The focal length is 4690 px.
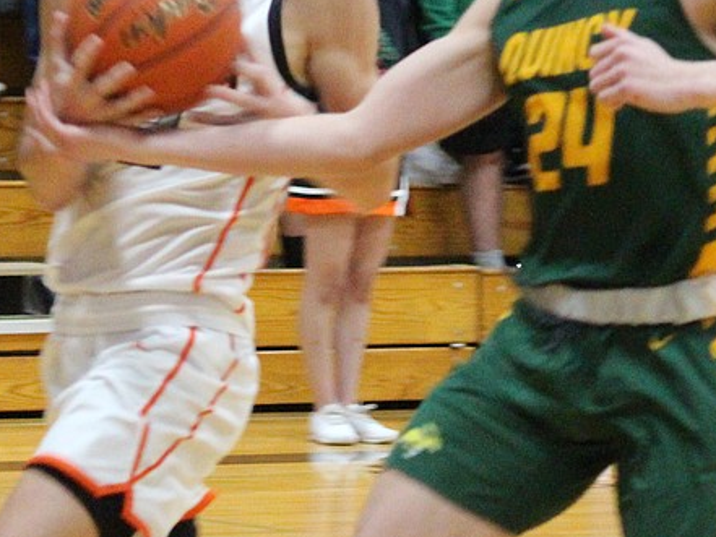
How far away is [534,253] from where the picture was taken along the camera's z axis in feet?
22.0

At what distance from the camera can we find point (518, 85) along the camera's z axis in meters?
6.69

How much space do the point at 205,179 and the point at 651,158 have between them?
3.52 feet

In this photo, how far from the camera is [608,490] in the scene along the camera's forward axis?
15673mm

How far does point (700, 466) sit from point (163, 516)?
946 mm

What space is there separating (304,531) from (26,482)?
6.42 m

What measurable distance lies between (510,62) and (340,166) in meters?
0.33

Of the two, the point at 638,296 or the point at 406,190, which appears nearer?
the point at 638,296

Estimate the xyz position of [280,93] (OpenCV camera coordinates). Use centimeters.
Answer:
(-11, -26, 689)

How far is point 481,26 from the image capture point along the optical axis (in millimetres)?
6897

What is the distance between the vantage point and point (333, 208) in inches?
643

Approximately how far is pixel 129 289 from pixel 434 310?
11.8 m

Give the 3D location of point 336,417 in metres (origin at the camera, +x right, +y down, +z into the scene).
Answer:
(-0.07, 0.52, 16.51)

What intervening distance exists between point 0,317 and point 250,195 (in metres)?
10.8

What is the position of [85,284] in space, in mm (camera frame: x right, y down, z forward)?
(-424, 25, 7278)

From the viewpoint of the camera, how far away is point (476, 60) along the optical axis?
6.88m

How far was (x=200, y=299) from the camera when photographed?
724cm

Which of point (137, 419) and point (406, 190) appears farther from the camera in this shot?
point (406, 190)

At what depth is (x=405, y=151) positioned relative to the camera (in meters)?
6.97

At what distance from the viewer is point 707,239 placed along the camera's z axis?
21.2ft

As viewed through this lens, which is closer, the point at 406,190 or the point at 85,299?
the point at 85,299
